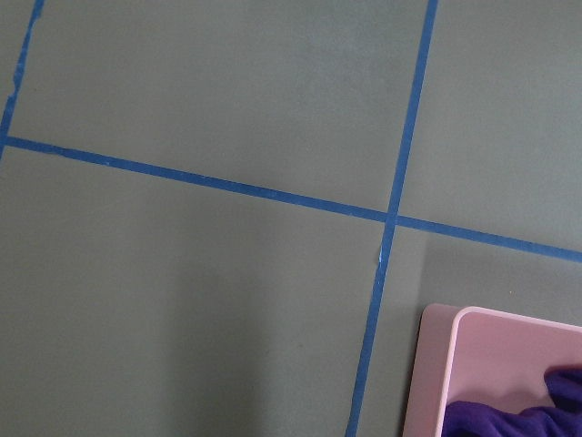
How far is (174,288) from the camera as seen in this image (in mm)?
411

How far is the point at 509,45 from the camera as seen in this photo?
43.0 centimetres

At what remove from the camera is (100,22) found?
0.433m

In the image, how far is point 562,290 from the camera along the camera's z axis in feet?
1.345

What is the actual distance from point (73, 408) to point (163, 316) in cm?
12.1

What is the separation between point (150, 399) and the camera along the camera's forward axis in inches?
15.81

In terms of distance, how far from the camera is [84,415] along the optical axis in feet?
1.314

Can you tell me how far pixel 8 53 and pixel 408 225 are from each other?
44.4 centimetres

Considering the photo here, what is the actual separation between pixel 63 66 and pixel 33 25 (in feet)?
0.184

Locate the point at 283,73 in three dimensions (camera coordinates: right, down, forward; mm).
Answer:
(-9, -146, 428)

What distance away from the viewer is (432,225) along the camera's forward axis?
0.415m

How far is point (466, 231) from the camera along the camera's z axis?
414 millimetres

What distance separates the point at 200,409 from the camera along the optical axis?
0.401 m

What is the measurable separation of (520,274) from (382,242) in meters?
0.138

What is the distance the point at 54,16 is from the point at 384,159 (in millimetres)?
371

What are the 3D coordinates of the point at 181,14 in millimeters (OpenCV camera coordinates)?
(-114, -209, 433)

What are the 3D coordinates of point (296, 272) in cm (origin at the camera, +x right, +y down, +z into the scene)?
(0.4, 5.4, 41.2)

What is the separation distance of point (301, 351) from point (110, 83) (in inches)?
12.98
